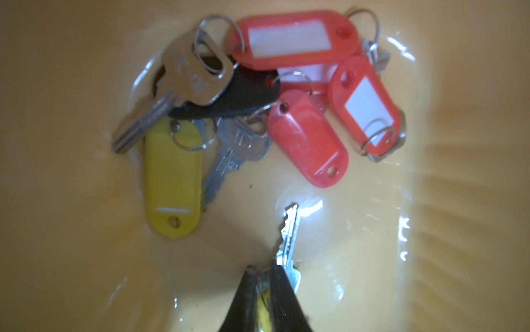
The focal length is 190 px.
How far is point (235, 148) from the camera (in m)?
0.083
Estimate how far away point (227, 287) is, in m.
0.099
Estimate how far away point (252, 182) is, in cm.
8.9
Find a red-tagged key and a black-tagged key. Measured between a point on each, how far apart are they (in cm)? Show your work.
Red-tagged key: at (301, 130), depth ~ 7.7 cm
Black-tagged key: at (249, 92), depth ~ 7.4 cm
Offset in the image plane ~ 2.5 cm
Depth offset = 7.7 - 7.4 = 0.3 cm
Total distance = sqrt(offset in the image plane**2 + depth offset**2) = sqrt(2.5**2 + 0.3**2) = 2.5 cm
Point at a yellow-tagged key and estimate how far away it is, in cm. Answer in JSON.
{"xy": [174, 173], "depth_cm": 7.8}
